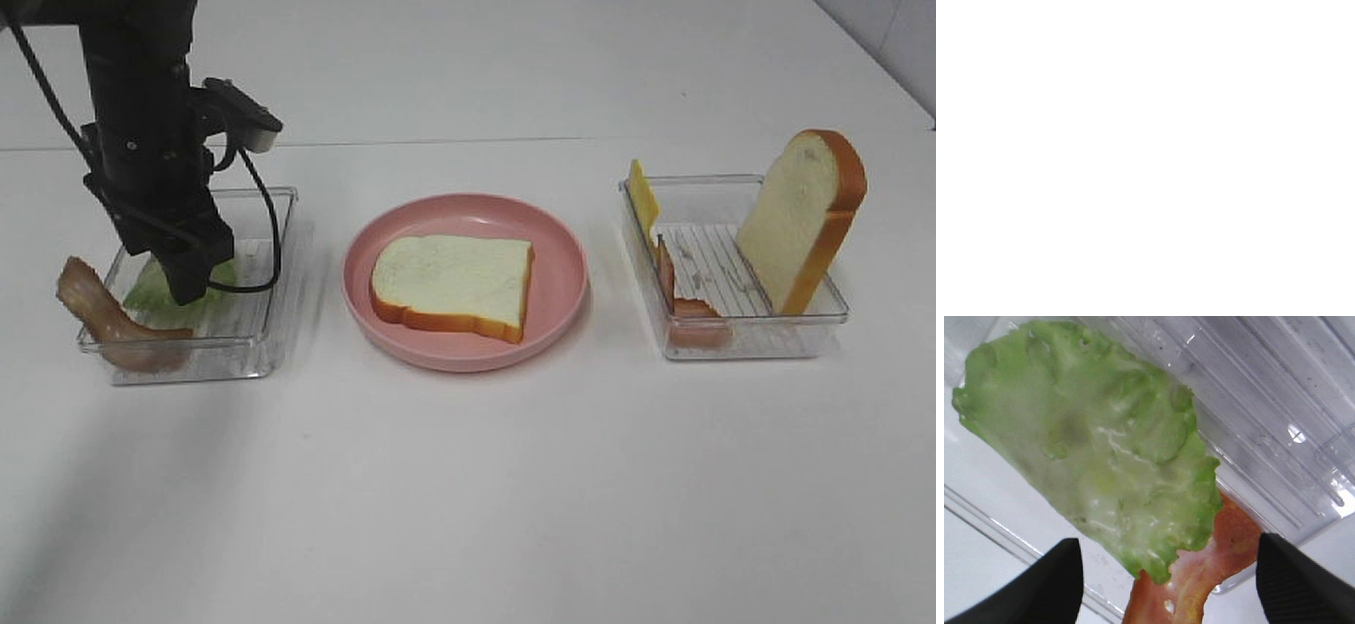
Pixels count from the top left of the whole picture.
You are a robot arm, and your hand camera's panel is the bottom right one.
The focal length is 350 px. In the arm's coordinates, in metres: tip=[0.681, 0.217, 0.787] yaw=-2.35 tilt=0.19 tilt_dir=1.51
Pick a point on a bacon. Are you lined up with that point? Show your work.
Bacon: pixel (1183, 597)
Where the gripper would land: (1173, 524)
Offset right in the picture: about 0.005 m
Offset up in the picture: about -0.057 m
Picture right, in the arm's axes = (cos(yaw), sin(yaw)) = (cos(-2.35), sin(-2.35)) = (-0.703, -0.711)
Picture up, in the arm's axes = (-sin(yaw), cos(yaw)) = (0.711, -0.703)
Move = offset right * picture right + offset up * picture up = 0.005 * (-0.703, -0.711) + (-0.057) * (0.711, -0.703) = (-0.044, 0.037) m
Goal = tip + move = (0.681, 0.217) + (-0.044, 0.037) = (0.637, 0.254) m
Distance to move = sqrt((-0.044)^2 + 0.037^2) = 0.057 m
Lined up (within 0.02 m)? 0.057 >= 0.02, so no
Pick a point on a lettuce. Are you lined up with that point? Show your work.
Lettuce: pixel (1092, 450)
Where the gripper would land: (1173, 524)
Offset right in the picture: about -0.031 m
Offset up in the picture: about 0.030 m
Picture right, in the arm's axes = (cos(yaw), sin(yaw)) = (cos(-2.35), sin(-2.35)) = (-0.703, -0.711)
Picture up, in the arm's axes = (-sin(yaw), cos(yaw)) = (0.711, -0.703)
Move = offset right * picture right + offset up * picture up = -0.031 * (-0.703, -0.711) + 0.030 * (0.711, -0.703) = (0.043, 0.001) m
Goal = tip + move = (0.681, 0.217) + (0.043, 0.001) = (0.724, 0.218) m
Distance to move = sqrt(0.043^2 + 0.001^2) = 0.043 m
Lined up (within 0.02 m)? 0.043 >= 0.02, so no
